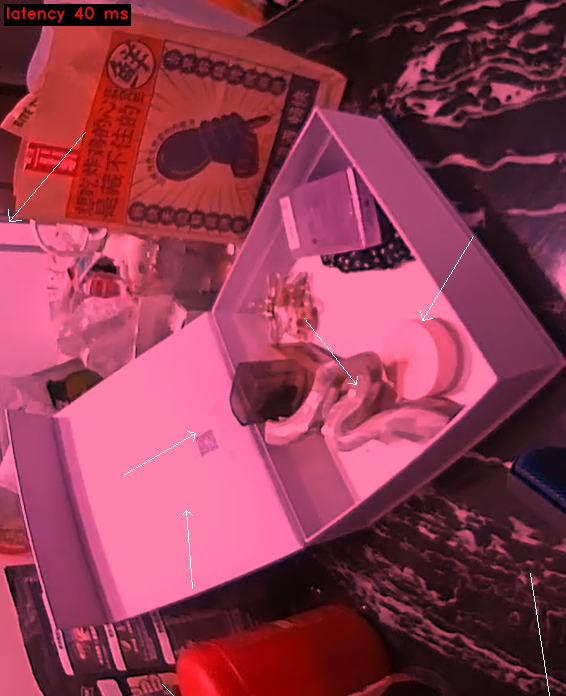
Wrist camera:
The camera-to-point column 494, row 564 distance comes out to 33.0 centimeters.
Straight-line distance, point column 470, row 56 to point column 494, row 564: 32.4 centimeters.
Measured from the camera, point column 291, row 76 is 38.5 centimeters away.
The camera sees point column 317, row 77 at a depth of 39.4 centimeters.
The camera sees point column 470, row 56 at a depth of 30.3 centimeters.
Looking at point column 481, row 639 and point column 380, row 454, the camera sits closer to point column 481, row 639.
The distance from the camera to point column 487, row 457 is 33.0 centimeters.
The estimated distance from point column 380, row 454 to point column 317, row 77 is 28.7 centimeters.
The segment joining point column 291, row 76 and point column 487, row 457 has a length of 30.0 centimeters.
